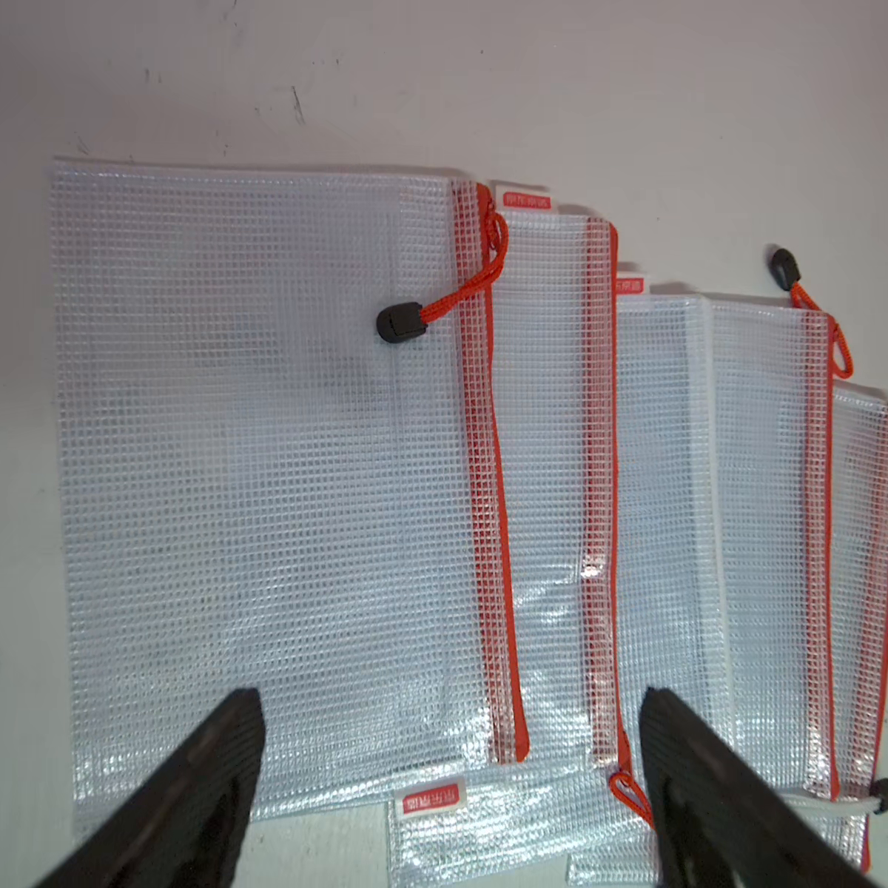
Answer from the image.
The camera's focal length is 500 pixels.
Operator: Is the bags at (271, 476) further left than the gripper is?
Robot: Yes
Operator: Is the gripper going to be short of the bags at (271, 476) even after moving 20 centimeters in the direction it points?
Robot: No
